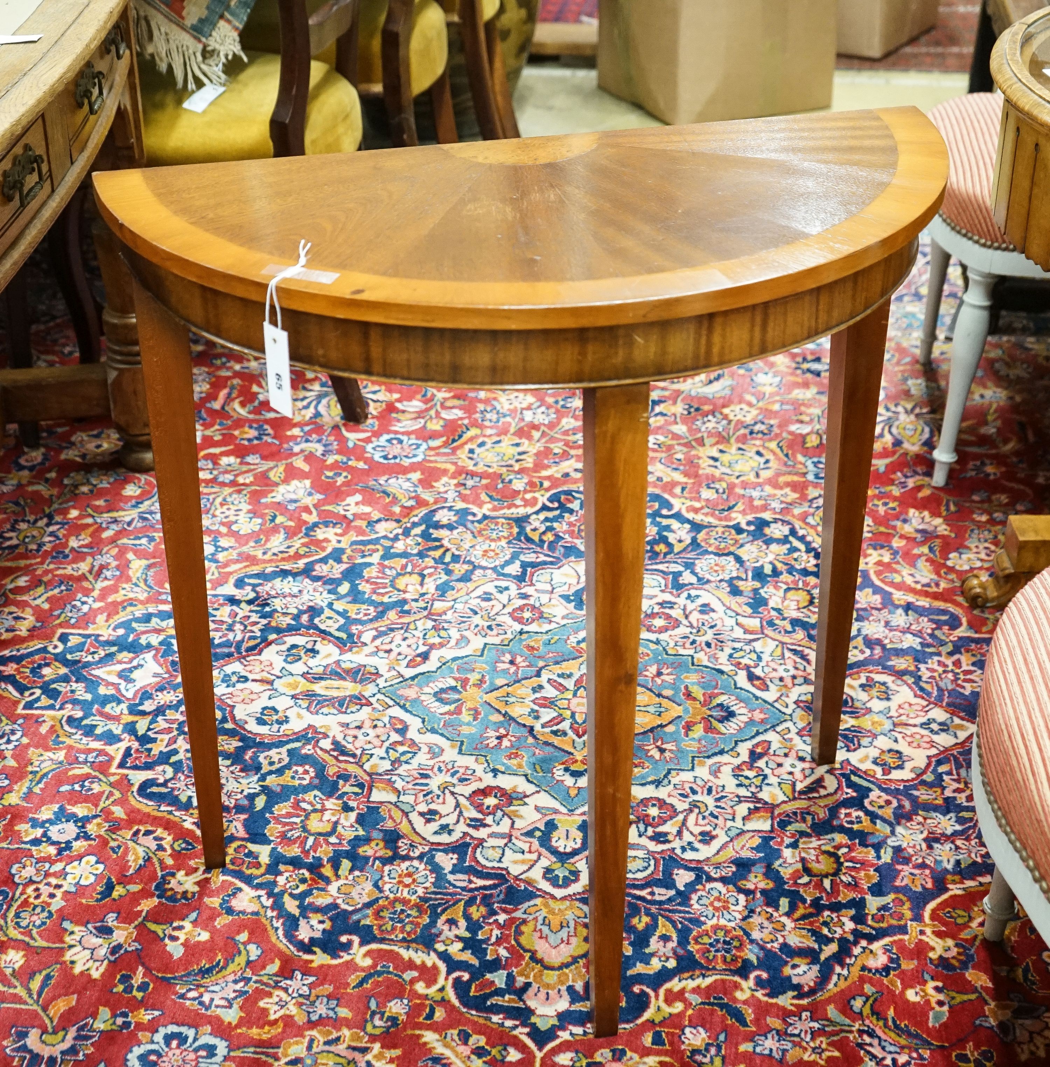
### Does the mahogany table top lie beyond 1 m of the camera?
Yep

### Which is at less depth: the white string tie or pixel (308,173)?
white string tie

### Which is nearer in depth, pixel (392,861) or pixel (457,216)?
pixel (457,216)

